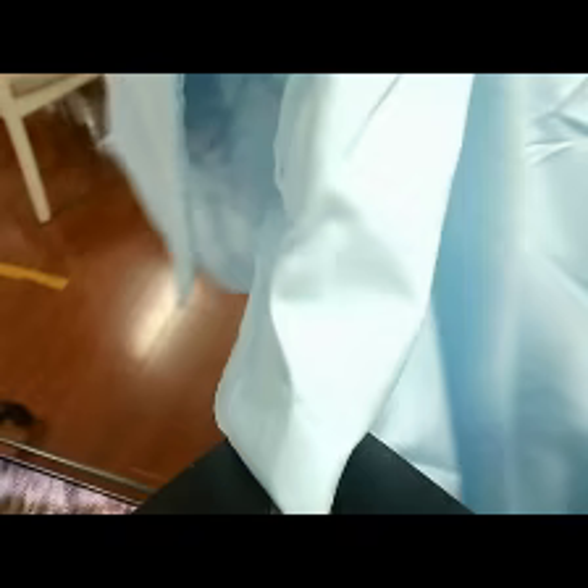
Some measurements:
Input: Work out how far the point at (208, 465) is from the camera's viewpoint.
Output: 12.3 centimeters
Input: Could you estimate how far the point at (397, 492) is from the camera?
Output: 11.2 centimeters
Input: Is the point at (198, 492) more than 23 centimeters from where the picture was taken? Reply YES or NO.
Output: NO
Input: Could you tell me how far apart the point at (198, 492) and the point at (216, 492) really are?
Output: 0.4 centimeters
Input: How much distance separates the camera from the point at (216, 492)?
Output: 11.1 centimeters
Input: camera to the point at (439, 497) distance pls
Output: 11.1 centimeters
